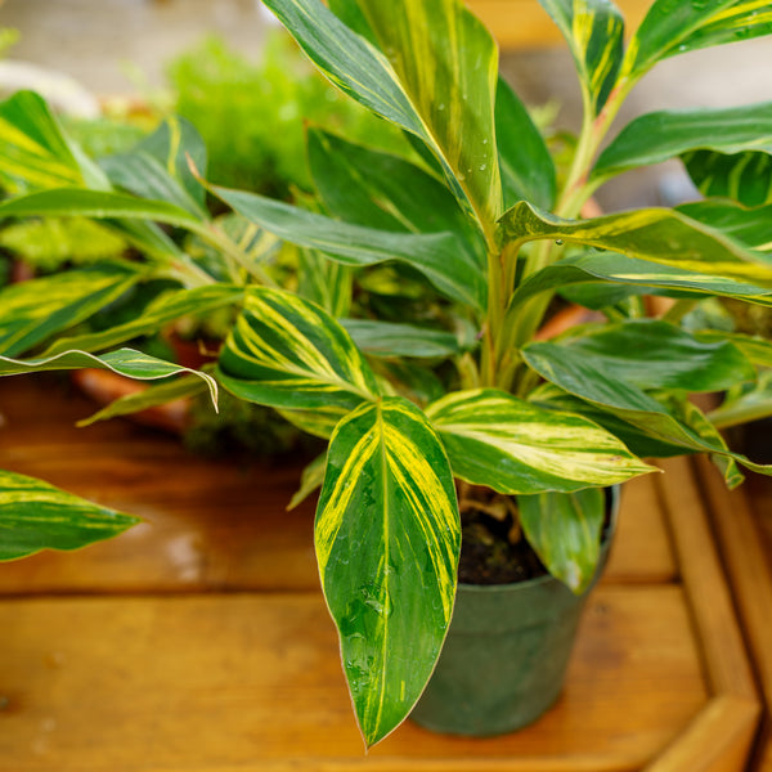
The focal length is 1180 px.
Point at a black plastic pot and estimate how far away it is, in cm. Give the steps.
Pixel: (506, 652)
Edge pixels: (439, 730), (616, 488)
Span in pixels = sqrt((616 - 439)**2 + (730 - 488)**2) = 300 px
Physical span ~ 18.3 cm
Distance from the camera = focal length * physical span / span in pixels = 1180 * 18.3 / 300 = 72.0 cm
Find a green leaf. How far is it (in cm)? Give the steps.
Pixel: (386, 557)
Edge pixels: (386, 732), (389, 398)
Span in pixels = sqrt((389 - 386)**2 + (732 - 398)**2) = 334 px
Physical span ~ 15.5 cm
Distance from the camera = focal length * physical span / span in pixels = 1180 * 15.5 / 334 = 54.8 cm
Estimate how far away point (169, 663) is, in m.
0.805
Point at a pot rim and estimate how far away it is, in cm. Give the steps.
Pixel: (550, 577)
Edge pixels: (470, 592), (618, 511)
Span in pixels = sqrt((618 - 470)**2 + (592 - 511)**2) = 169 px
Physical span ~ 10.2 cm
Distance from the camera = focal length * physical span / span in pixels = 1180 * 10.2 / 169 = 71.2 cm
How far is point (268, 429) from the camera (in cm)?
90.7
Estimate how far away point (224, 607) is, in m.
0.840
